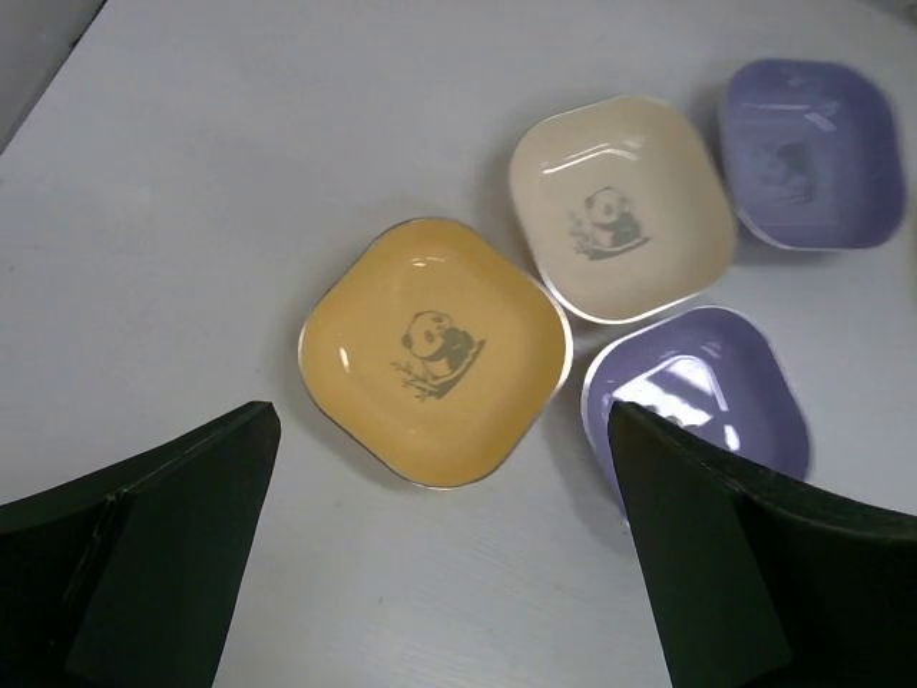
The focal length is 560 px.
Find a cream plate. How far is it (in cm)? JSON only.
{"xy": [619, 197], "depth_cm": 39.1}
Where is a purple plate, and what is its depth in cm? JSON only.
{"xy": [807, 128], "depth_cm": 42.3}
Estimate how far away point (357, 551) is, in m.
0.336
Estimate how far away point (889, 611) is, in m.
0.055
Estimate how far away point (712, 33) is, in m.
0.427
